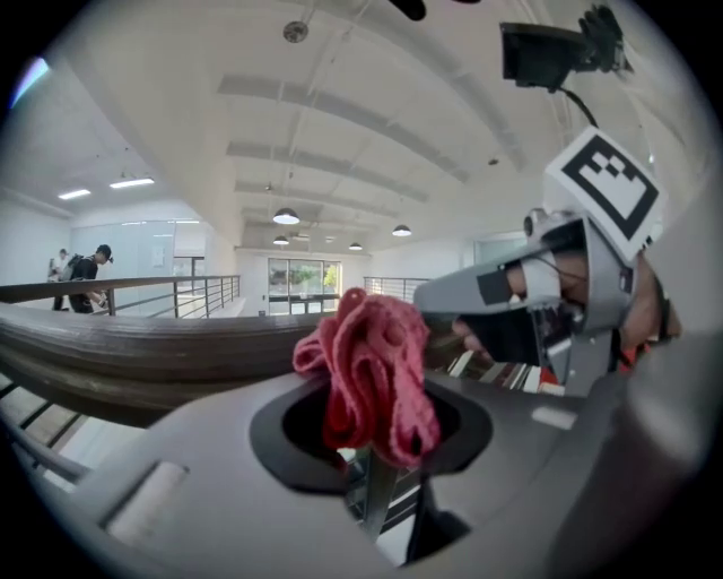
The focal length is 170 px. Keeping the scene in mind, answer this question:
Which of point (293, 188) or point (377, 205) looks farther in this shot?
point (377, 205)

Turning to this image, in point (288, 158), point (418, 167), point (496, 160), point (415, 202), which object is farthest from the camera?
point (415, 202)

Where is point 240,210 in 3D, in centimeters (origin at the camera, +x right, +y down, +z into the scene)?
(-416.5, -238.7, 475.9)

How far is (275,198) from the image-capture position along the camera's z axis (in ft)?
15.054

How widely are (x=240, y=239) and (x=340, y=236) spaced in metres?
4.008

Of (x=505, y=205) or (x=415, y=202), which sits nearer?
(x=505, y=205)

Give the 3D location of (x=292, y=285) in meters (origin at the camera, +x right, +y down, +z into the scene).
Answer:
(-3.161, 0.178, 7.188)

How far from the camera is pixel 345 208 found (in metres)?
5.262

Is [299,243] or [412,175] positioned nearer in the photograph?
[412,175]

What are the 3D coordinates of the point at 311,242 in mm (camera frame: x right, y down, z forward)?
(-1915, -1432, 6004)

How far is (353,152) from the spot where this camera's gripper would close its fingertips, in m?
4.175

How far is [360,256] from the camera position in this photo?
24.413 feet

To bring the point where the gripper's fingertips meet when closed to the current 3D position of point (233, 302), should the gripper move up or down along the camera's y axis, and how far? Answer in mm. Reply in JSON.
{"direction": "down", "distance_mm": 630}

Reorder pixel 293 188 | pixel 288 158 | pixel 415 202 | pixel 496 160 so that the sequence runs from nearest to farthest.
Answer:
pixel 496 160 < pixel 288 158 < pixel 293 188 < pixel 415 202

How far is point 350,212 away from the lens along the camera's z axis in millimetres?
6008

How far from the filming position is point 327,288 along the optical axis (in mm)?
7786

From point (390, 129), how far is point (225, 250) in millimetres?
5482

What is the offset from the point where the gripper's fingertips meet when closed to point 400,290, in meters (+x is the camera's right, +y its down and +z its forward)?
(1.421, 0.275, 6.335)

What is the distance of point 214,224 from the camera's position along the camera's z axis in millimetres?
2814

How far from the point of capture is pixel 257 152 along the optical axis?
8.665 feet

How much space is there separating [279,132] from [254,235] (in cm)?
474.6

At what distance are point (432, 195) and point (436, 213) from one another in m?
0.654

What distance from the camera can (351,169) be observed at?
3.694m

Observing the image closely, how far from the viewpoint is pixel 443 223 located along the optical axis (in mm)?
4649

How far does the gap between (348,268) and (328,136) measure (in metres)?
5.234

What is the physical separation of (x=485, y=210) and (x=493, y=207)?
0.220 meters

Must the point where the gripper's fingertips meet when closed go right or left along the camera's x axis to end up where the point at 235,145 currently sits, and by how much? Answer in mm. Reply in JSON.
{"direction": "left", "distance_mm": 2576}
